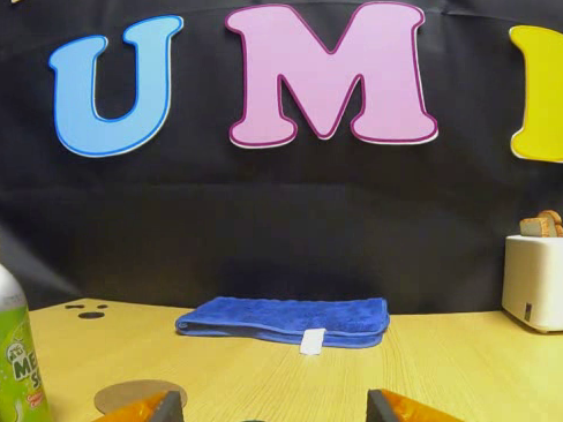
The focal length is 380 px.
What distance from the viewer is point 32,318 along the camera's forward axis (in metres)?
0.620

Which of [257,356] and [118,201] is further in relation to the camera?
[118,201]

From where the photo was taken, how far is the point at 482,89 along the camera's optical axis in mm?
583

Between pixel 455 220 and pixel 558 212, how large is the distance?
0.783ft

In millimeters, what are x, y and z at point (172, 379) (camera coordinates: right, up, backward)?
(-131, -228, -386)

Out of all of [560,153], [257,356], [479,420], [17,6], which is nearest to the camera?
[479,420]

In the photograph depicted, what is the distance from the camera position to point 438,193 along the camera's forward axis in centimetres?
64.6

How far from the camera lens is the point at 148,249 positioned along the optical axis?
75.1 cm

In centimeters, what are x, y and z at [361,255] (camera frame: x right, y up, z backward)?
(15.4, -9.5, -69.1)

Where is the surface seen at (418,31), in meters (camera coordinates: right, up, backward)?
(0.255, 0.387, -0.587)

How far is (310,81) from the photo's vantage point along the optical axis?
25.09 inches

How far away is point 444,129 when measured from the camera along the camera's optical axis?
24.36 inches

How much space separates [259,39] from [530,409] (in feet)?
2.473

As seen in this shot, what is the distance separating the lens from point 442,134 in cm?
62.1

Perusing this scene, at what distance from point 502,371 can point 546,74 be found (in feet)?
1.982

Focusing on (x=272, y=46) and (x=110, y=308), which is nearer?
(x=272, y=46)

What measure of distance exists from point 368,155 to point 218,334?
44.9 centimetres

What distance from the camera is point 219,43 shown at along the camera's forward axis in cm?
64.7

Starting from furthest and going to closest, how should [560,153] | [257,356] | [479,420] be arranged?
[560,153] → [257,356] → [479,420]

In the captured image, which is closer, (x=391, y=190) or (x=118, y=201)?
(x=391, y=190)

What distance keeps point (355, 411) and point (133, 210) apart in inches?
24.38

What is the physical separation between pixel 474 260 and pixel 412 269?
0.434 ft

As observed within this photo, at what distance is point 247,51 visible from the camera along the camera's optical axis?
0.642 meters
